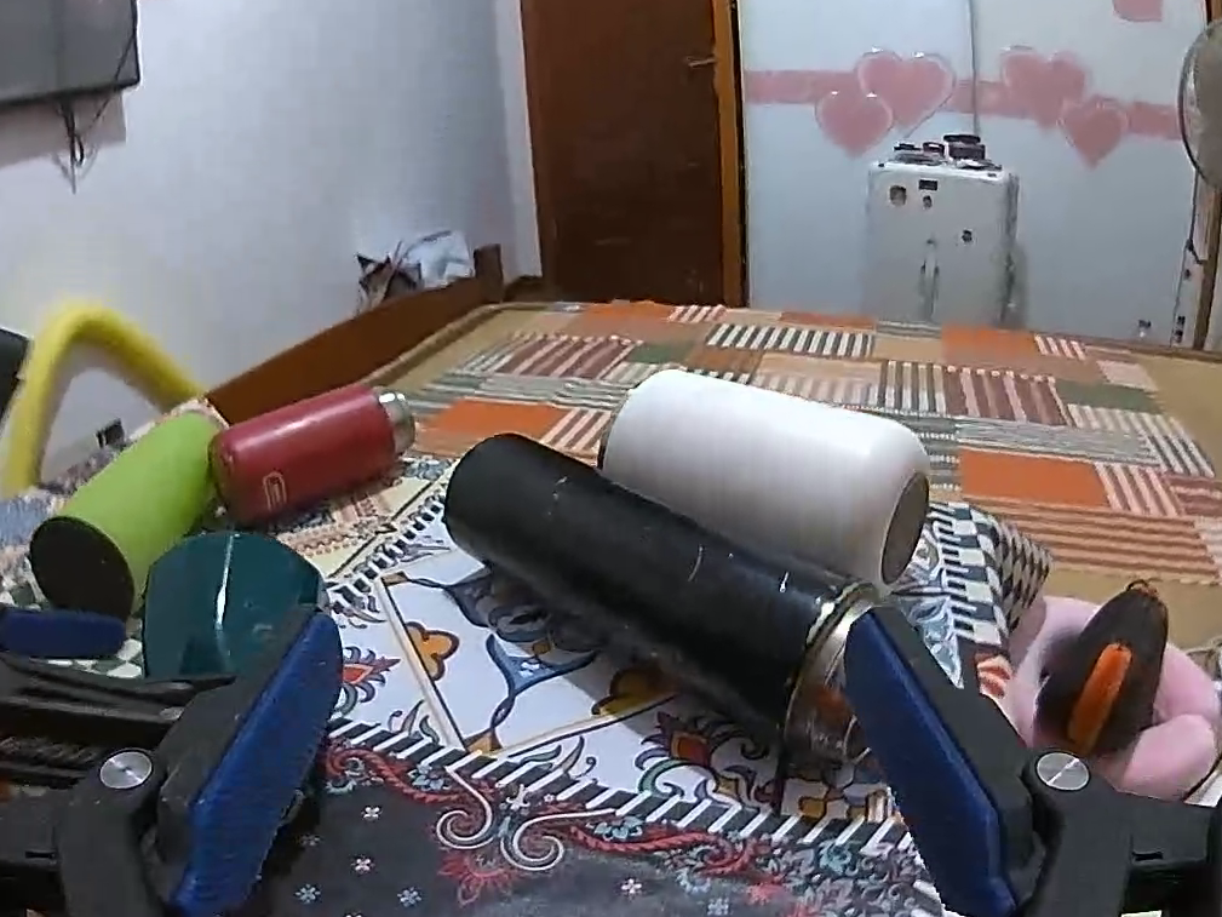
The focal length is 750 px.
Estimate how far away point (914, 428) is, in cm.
89.6
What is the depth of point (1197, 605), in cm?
51.4
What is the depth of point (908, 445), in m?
0.280
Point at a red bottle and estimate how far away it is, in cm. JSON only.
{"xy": [323, 446], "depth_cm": 42.1}
